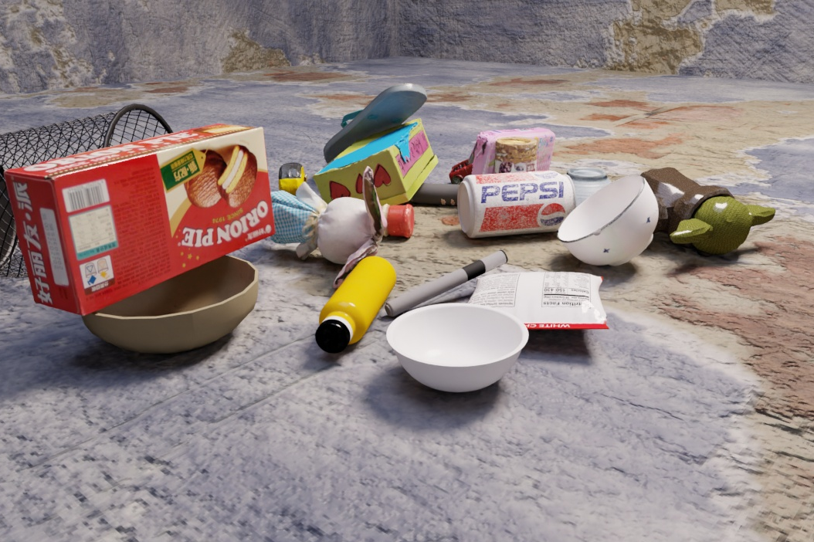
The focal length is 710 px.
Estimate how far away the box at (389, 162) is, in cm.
101.1
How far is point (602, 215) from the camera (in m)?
0.755
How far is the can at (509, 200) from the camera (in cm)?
89.2
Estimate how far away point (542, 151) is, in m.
1.036
